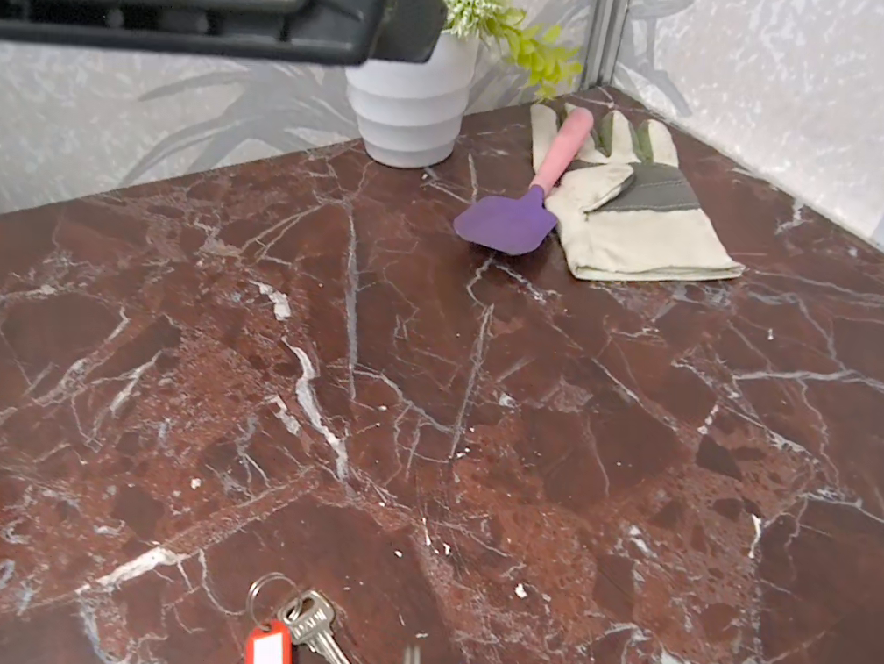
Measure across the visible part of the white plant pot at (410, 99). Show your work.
Physical size ≈ 10.7 cm
Edges: (358, 126), (470, 87)
Size in pixels = √((470 - 358)² + (126 - 87)²) = 119 px
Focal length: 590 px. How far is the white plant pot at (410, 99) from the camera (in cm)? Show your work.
Distance from the camera = focal length × physical size / size in pixels = 590 × 10.7 / 119 = 53.1 cm
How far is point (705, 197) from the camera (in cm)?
53.9
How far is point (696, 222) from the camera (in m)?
0.50
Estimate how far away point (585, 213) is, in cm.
51.1
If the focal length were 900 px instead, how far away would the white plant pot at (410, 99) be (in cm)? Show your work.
Distance from the camera = focal length × physical size / size in pixels = 900 × 10.7 / 119 = 80.9 cm
